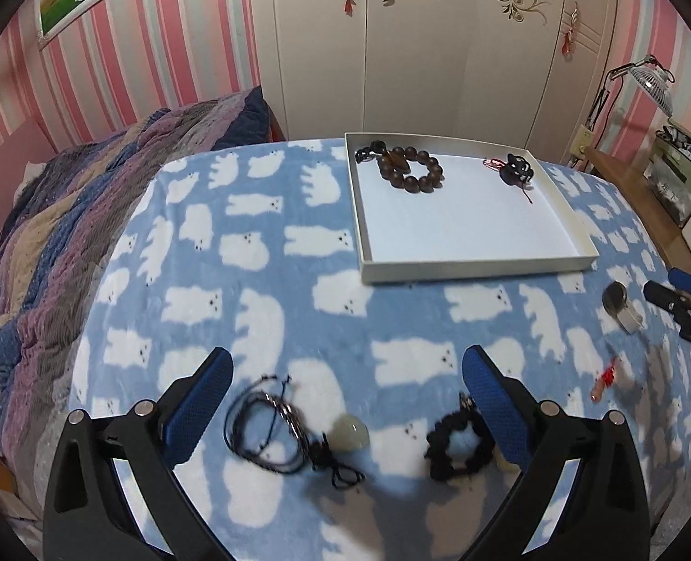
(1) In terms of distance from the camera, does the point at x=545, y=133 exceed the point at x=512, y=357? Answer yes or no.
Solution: Yes
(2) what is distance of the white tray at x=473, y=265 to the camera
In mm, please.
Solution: 256 millimetres
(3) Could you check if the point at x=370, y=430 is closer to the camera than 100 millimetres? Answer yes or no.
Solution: No
